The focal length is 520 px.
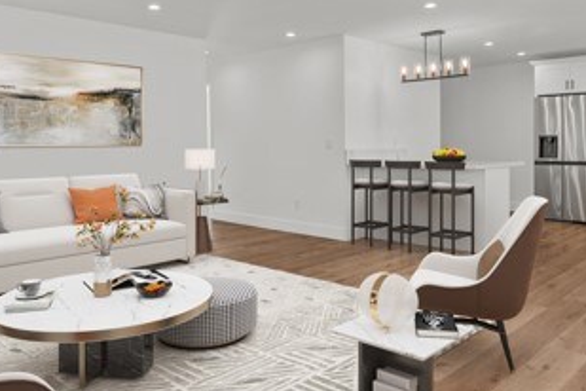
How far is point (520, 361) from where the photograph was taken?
3.14m

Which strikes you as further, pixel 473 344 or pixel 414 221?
pixel 414 221

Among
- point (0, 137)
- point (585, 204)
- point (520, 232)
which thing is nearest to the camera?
point (520, 232)

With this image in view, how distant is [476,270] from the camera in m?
3.37

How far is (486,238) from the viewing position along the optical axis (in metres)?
6.05

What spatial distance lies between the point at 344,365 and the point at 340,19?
3949mm

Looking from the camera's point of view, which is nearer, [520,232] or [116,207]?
[520,232]

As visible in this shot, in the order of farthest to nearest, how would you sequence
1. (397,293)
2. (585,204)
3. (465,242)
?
(585,204), (465,242), (397,293)

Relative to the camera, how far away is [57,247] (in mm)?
4325

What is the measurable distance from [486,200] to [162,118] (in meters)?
3.93

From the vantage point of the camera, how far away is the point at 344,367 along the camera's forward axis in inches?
120

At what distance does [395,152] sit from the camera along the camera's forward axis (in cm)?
750

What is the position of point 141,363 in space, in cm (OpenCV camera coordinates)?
(-83, 90, 294)

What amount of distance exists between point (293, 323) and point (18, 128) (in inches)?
138

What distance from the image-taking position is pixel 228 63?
7.96 m

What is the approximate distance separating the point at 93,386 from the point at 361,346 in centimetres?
142

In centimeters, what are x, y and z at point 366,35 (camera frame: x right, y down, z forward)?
(94, -207, 655)

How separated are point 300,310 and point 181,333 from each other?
1.04m

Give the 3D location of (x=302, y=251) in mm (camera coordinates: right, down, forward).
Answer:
(101, 612, 6062)

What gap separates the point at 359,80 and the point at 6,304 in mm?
5062

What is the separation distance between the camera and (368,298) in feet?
8.01

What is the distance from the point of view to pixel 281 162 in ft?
24.3

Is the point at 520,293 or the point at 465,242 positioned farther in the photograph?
the point at 465,242
